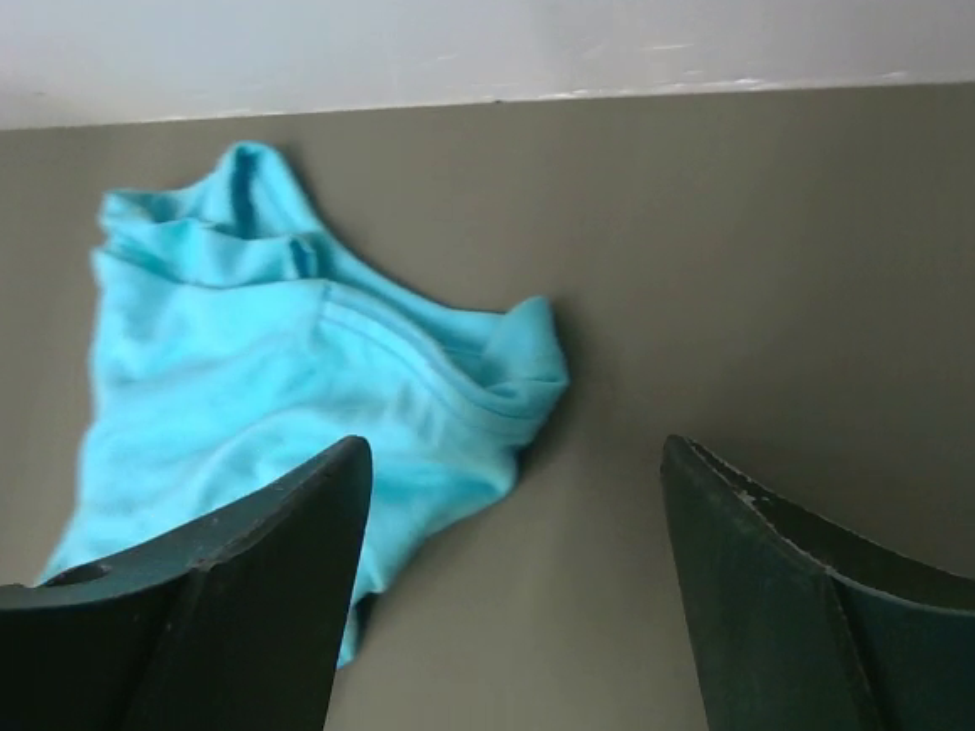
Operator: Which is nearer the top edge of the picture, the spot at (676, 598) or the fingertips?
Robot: The fingertips
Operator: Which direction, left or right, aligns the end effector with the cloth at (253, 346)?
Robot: Left
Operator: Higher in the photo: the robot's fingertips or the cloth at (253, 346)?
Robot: The cloth at (253, 346)
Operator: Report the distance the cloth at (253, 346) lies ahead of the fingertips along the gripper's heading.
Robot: 7.6 cm
